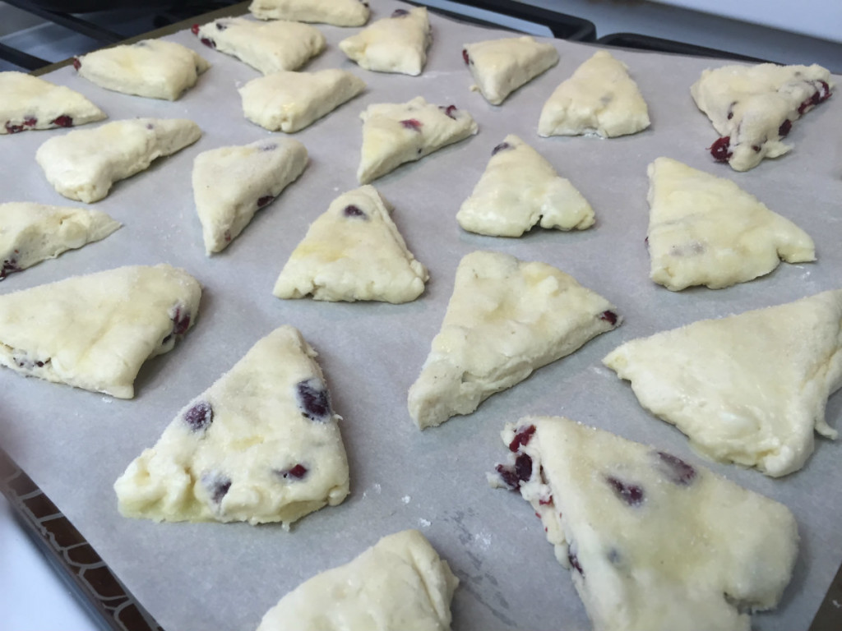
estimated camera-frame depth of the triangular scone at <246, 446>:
298 mm
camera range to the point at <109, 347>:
325 mm
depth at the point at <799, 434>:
295 mm
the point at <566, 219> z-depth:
378 mm
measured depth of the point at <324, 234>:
372 mm
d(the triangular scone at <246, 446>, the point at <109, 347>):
65 mm
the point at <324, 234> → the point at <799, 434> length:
185 mm
